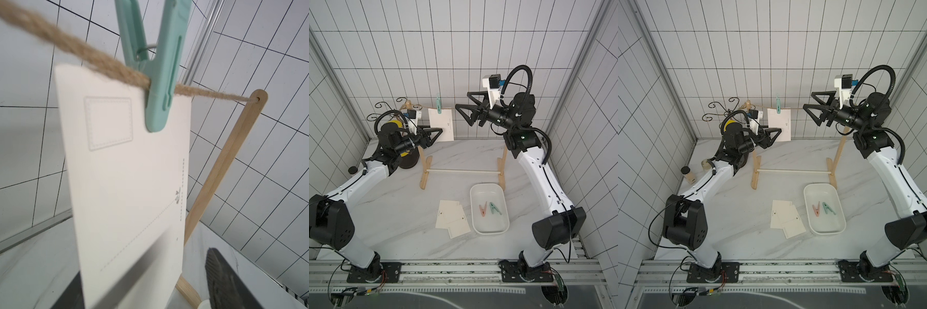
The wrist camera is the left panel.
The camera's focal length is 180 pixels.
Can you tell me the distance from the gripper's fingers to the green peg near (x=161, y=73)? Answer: around 8.3 cm
